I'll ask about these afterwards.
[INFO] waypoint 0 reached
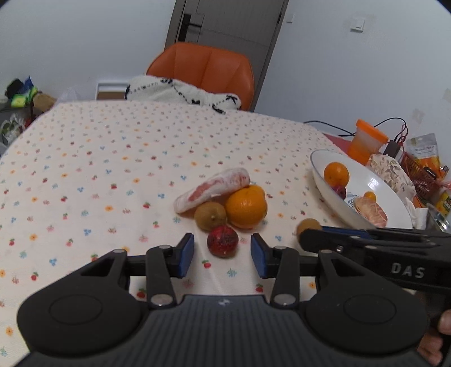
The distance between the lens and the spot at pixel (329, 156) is 33.7 cm.
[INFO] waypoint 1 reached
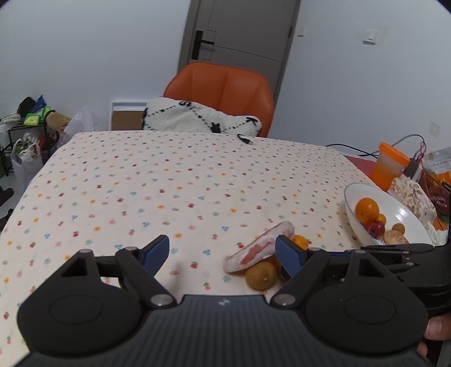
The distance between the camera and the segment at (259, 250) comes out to 17.2 cm.
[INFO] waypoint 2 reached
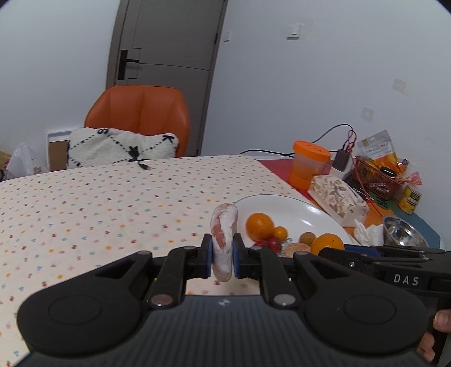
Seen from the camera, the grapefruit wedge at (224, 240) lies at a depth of 13.6 cm.
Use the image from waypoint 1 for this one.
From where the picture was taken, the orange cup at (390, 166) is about 41.2 cm away.
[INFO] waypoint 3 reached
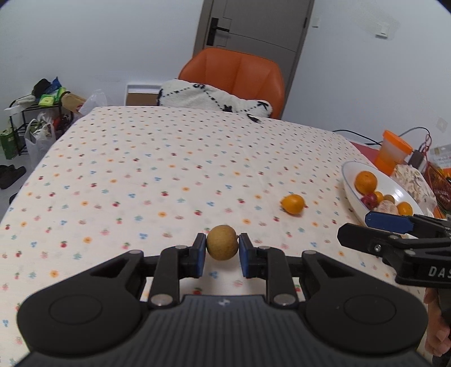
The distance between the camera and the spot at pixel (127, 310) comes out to 5.0 cm.
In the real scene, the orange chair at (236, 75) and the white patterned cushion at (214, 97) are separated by 19.7 cm, point to point.
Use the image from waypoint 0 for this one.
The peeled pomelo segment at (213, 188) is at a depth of 18.0 cm.
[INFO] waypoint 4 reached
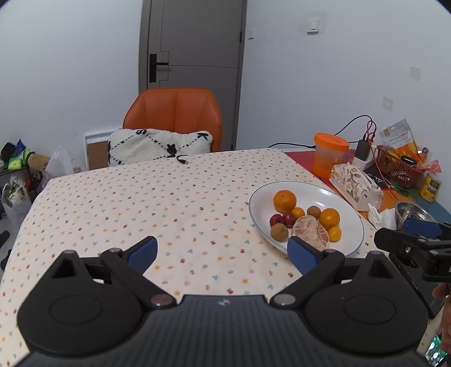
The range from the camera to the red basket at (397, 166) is 56.0 cm.
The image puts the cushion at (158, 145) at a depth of 85.6 cm.
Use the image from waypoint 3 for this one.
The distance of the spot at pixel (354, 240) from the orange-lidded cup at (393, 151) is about 45.9 cm.
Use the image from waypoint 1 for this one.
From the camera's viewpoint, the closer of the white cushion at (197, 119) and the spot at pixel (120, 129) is the white cushion at (197, 119).
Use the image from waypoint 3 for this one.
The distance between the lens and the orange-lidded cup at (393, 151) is 40.9 cm.
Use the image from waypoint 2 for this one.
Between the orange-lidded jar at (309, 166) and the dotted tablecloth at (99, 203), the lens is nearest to the dotted tablecloth.
